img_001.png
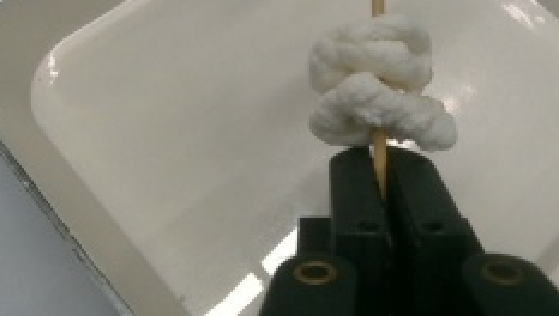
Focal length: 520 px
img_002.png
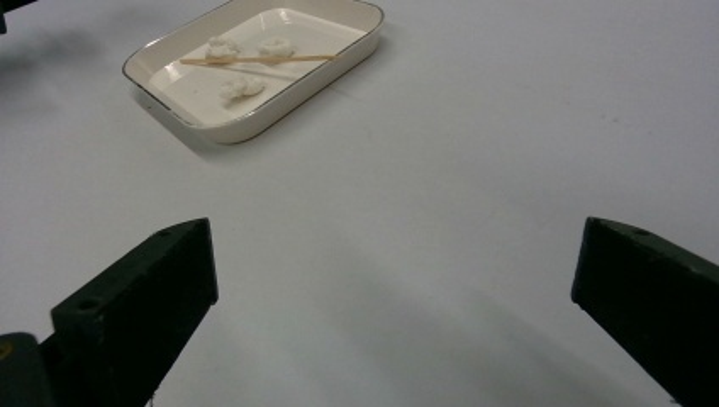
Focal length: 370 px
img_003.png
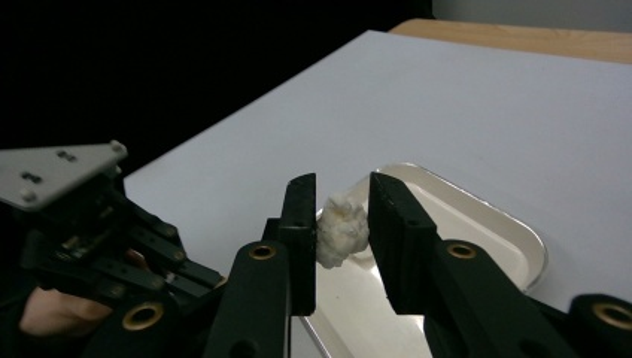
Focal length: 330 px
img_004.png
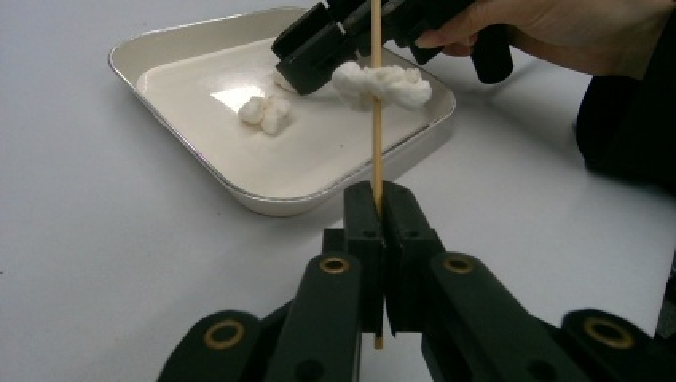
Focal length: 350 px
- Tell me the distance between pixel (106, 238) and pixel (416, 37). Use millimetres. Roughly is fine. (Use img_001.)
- 81 mm
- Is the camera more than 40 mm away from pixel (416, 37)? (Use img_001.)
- Yes
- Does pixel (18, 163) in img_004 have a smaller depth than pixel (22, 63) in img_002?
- Yes
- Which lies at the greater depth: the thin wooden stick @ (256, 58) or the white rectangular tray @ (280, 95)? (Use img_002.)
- The thin wooden stick
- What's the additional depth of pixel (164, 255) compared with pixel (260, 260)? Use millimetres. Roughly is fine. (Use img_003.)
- 150 mm
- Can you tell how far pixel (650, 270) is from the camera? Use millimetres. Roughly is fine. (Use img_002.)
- 66 mm
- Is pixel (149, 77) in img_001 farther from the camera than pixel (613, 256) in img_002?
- Yes
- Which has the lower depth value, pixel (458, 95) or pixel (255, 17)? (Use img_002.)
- Pixel (458, 95)
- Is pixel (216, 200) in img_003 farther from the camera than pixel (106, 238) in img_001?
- Yes
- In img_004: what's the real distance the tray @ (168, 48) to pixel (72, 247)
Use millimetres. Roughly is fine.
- 132 mm
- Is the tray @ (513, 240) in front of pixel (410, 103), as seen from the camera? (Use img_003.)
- Yes
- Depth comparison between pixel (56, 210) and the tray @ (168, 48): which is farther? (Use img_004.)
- The tray @ (168, 48)
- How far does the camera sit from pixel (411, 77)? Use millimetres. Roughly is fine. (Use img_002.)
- 222 mm
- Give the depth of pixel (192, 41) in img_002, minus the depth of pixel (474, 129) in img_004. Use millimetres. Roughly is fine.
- 75 mm
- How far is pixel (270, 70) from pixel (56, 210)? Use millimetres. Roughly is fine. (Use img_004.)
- 139 mm
